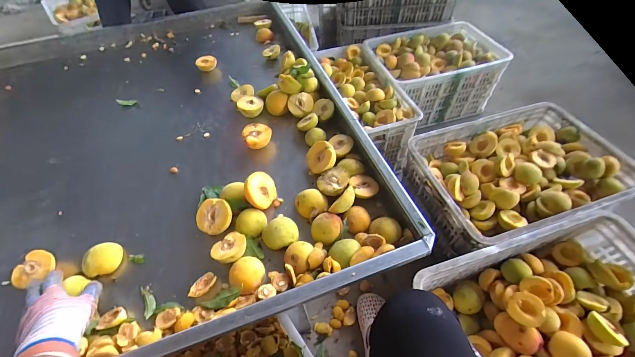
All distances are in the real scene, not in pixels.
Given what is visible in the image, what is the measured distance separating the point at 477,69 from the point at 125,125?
1175 millimetres

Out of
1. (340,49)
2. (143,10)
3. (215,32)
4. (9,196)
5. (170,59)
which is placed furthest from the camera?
(143,10)

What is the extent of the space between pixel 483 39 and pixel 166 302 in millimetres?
1364

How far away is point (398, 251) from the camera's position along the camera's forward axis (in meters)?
0.428

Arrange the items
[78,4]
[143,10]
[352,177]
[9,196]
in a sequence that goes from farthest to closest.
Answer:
[143,10] > [78,4] > [9,196] > [352,177]

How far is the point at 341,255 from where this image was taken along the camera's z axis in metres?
0.456

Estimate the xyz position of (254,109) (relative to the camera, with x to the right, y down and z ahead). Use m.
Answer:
(-0.159, -0.174, 0.691)

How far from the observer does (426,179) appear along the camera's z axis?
2.498ft

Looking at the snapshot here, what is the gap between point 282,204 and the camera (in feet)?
1.834

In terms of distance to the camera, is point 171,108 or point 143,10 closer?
point 171,108

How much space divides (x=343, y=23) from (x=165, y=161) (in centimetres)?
100.8

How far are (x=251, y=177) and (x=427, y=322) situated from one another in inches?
14.50

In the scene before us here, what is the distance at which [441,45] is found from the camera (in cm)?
112.6

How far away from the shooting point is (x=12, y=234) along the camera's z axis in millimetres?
553

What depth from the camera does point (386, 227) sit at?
1.572 ft

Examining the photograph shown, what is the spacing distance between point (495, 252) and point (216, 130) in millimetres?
728

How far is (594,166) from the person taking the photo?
2.348 ft

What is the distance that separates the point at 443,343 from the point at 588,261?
67.7cm

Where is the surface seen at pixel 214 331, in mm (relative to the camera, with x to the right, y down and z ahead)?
(-141, 209, 376)

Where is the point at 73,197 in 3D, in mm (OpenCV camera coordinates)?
(-540, 42, 609)

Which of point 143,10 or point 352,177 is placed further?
point 143,10

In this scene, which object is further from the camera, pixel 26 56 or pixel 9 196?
pixel 26 56

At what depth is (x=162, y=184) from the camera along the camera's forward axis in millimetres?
619
